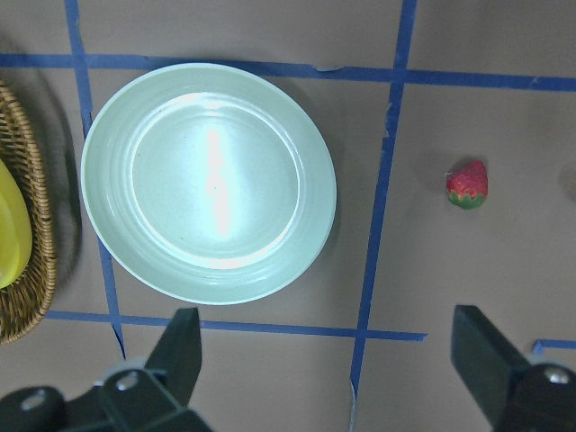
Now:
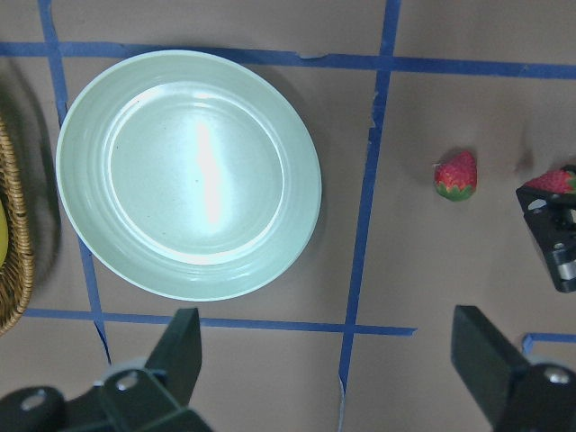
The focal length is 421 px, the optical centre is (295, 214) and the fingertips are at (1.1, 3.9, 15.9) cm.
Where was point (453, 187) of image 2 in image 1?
[465, 195]
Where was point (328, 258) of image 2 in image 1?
[341, 264]
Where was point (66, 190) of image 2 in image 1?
[89, 195]
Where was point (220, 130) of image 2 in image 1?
[239, 138]
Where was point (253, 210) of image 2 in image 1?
[268, 216]
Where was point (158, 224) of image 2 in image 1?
[177, 229]
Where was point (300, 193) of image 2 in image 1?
[314, 200]
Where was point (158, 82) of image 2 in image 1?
[180, 93]
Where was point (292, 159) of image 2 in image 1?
[308, 167]
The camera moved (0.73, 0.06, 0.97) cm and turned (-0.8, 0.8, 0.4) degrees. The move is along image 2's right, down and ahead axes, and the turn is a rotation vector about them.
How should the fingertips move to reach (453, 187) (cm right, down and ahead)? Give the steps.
In image 1: (465, 195)
Lens distortion: small
Corrected for the turn = (465, 195) rotated by (0.8, -0.8, -0.4) degrees = (458, 188)
Disparity in x = 458 - 453 = 5 px, too small to triangulate
Estimated depth ≈ 30.6 cm
Right of the camera = (x - centre x) × depth / focal length = (453 - 295) × 30.6 / 421 = 11.5 cm
Down from the camera = (y - centre y) × depth / focal length = (187 - 214) × 30.6 / 421 = -2.0 cm
Offset = (right, down, depth) - fingertips = (11.5, -2.0, 30.6) - (1.1, 3.9, 15.9) = (10.4, -5.9, 14.7) cm
Between the fingers? no
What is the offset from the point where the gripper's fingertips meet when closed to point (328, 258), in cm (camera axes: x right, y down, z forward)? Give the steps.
In image 1: (341, 264)
Lens distortion: small
Corrected for the turn = (341, 264) rotated by (0.8, -0.8, -0.4) degrees = (335, 258)
Disparity in x = 335 - 328 = 7 px, too small to triangulate
Estimated depth ≈ 36.5 cm
Right of the camera = (x - centre x) × depth / focal length = (328 - 295) × 36.5 / 421 = 2.9 cm
Down from the camera = (y - centre y) × depth / focal length = (258 - 214) × 36.5 / 421 = 3.8 cm
Offset = (right, down, depth) - fingertips = (2.9, 3.8, 36.5) - (1.1, 3.9, 15.9) = (1.8, -0.1, 20.6) cm
Between the fingers? no
